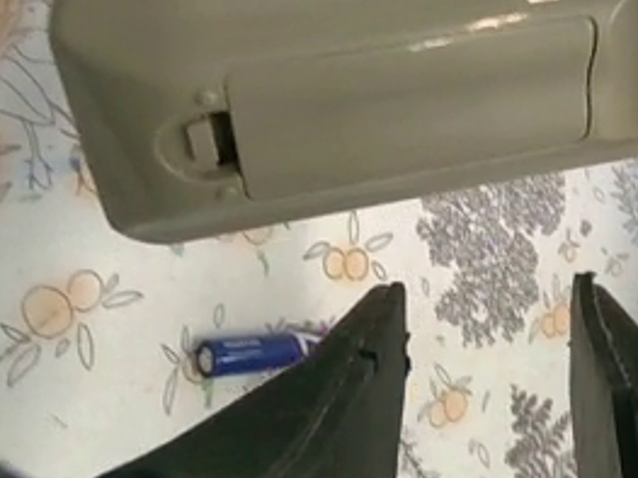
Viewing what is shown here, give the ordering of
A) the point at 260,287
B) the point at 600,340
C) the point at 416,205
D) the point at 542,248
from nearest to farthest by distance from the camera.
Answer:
the point at 600,340 → the point at 260,287 → the point at 416,205 → the point at 542,248

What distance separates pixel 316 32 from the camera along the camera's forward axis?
129 mm

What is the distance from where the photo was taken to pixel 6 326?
0.238 m

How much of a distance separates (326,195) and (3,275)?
0.120 meters

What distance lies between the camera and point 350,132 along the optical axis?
138 mm

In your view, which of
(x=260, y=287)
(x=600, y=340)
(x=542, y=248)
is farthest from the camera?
(x=542, y=248)

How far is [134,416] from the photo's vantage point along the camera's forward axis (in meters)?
0.254

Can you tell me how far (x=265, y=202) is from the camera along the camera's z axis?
143 millimetres

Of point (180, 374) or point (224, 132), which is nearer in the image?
point (224, 132)

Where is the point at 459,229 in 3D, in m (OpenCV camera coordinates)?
(0.047, -0.003, 0.319)

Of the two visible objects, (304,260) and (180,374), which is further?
(304,260)

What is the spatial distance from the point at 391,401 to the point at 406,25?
5.1 cm

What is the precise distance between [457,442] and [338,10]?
0.704ft

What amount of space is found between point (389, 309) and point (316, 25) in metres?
0.040

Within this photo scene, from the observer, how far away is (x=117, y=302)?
0.829 ft

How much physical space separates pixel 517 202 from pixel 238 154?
0.214 meters

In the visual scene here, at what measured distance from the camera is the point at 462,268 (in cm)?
31.9

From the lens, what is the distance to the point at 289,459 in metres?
0.084

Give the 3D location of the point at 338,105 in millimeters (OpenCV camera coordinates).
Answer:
(3, -19, 135)

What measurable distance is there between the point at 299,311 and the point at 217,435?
0.192 metres

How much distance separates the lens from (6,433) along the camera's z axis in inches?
9.36

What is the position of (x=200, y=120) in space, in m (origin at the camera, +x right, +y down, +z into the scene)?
(-0.016, -0.016, 0.133)

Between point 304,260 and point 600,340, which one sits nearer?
point 600,340
